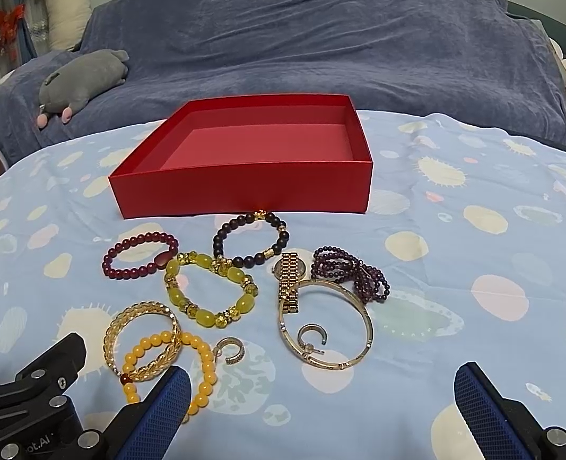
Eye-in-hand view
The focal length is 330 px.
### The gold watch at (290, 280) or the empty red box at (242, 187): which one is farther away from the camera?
the empty red box

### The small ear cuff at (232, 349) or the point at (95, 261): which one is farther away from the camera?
the point at (95, 261)

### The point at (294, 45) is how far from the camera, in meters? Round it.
around 1.15 m

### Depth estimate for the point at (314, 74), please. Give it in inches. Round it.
around 38 in

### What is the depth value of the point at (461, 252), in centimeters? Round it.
around 24 cm

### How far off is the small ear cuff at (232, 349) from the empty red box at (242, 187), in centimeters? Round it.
around 14 cm

